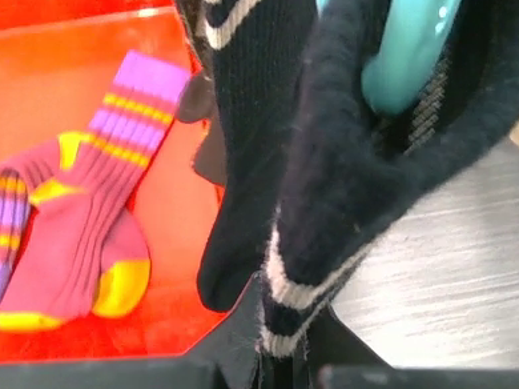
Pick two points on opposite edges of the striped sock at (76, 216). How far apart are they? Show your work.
True span ≈ 29.2 cm
Opposite edges: (27, 330), (146, 57)
Span in the image = √((146 - 27)² + (330 - 57)²) = 298 px
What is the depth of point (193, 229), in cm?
49.1
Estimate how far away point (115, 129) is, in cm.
51.3
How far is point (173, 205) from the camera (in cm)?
49.9
